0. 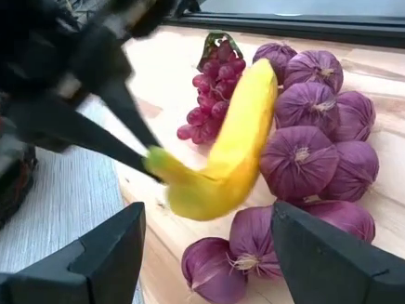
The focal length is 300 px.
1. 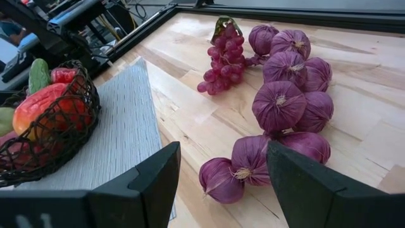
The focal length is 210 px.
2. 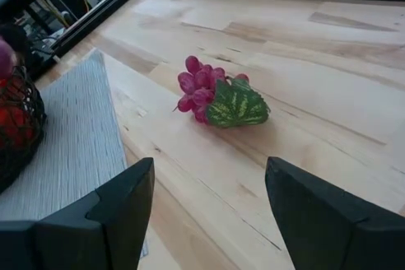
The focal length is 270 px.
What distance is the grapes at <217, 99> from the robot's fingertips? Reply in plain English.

14.4 centimetres, roughly.

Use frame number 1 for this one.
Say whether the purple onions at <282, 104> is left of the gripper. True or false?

False

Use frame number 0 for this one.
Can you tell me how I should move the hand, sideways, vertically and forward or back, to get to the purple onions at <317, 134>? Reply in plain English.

Go 8.1 centimetres right, 0.3 centimetres up and 10.2 centimetres forward.

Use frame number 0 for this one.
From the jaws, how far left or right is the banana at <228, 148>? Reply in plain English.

2.2 centimetres right.

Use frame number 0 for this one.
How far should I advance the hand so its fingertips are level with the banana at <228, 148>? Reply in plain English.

10.1 centimetres from the fingertips.

